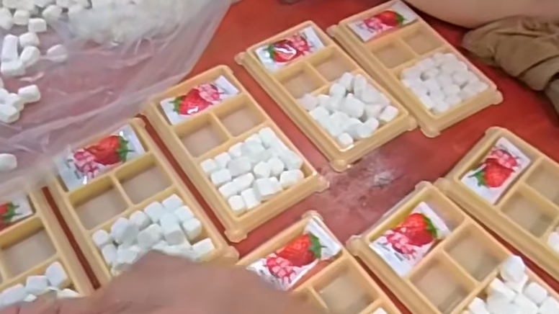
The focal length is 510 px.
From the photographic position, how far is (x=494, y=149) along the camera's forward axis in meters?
0.376

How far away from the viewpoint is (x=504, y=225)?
0.345 meters

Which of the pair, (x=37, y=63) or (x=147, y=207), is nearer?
(x=147, y=207)

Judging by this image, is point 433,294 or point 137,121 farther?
point 137,121

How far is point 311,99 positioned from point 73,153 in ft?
0.577

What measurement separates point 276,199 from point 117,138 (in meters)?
0.123

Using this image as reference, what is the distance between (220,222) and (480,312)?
0.566 feet

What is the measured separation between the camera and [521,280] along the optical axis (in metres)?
0.317

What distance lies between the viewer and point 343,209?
1.165 ft

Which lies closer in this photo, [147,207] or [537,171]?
[147,207]

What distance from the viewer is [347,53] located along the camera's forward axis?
42.9 centimetres

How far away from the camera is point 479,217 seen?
0.351 meters

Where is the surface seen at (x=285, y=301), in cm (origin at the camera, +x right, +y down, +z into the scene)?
(0.2, 4.9, 17.3)

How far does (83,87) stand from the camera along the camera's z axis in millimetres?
398

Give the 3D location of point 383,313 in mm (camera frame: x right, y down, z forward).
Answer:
(62, 93, 300)

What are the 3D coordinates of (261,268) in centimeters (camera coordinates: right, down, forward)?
(-1.1, 7.0, 31.8)

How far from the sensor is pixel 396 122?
39.0 cm

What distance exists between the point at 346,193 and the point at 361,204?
0.53 inches

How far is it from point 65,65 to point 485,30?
348 mm

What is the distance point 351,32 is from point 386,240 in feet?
0.653

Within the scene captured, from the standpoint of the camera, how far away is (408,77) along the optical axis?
0.415 metres
